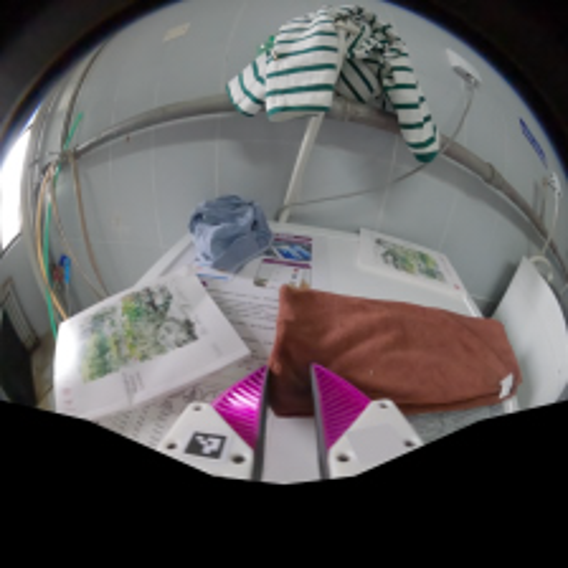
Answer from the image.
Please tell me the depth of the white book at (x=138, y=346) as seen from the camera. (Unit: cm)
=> 18.4 cm
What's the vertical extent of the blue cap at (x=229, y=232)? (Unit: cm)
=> 5.8 cm
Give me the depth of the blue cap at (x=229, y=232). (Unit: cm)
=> 34.1 cm
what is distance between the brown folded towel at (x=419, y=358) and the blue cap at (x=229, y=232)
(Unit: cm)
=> 31.9 cm
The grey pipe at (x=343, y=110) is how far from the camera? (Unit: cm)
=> 28.5 cm
